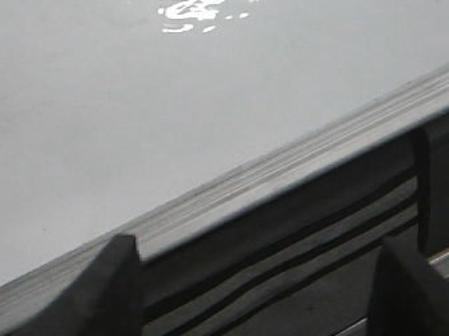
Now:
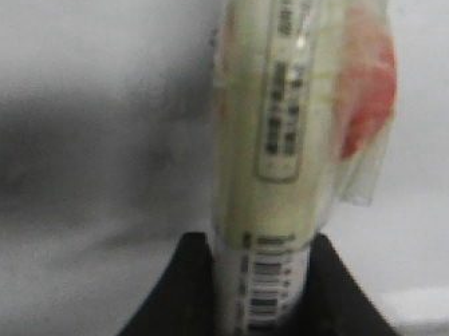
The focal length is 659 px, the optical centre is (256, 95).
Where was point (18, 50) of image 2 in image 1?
out of view
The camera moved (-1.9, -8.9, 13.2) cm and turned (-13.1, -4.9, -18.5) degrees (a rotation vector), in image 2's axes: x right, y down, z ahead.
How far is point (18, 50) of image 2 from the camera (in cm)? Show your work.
In image 1: out of view, so can't triangulate
Depth by eye ≈ 12.6 cm
